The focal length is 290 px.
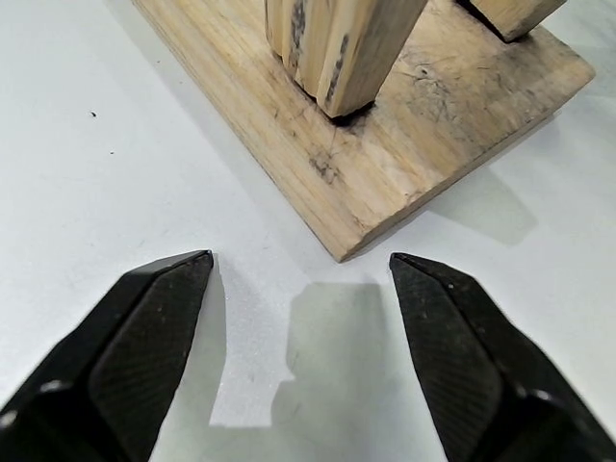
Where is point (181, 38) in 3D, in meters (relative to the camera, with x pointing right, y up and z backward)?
(-0.054, 0.089, -0.125)

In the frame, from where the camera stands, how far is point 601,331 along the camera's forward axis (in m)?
0.12

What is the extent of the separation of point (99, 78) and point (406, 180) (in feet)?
0.46

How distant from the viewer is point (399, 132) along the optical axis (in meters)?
0.11

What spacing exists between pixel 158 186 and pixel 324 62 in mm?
76

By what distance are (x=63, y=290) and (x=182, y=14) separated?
0.376 ft

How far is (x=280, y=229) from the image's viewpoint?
0.378 ft

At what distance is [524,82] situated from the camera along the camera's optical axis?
0.13m

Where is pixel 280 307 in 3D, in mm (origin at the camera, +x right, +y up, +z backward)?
(-10, -22, -105)

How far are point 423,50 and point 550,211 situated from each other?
0.310 feet

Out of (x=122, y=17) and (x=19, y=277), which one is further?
(x=122, y=17)

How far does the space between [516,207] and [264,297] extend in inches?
4.81

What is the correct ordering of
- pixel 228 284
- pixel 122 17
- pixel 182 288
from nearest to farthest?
pixel 182 288 → pixel 228 284 → pixel 122 17

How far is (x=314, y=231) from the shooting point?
0.11 metres

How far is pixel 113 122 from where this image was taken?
0.12m

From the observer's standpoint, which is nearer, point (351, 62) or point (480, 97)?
point (351, 62)

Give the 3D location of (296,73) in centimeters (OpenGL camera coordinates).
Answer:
(-0.4, 6.4, -10.8)

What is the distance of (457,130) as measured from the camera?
0.379 feet

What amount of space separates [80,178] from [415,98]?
0.442 feet

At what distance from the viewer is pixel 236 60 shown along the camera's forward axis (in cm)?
11.1

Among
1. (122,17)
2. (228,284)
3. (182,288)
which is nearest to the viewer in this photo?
(182,288)

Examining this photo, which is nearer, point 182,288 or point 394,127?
point 182,288

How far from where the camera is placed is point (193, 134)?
12.5 cm
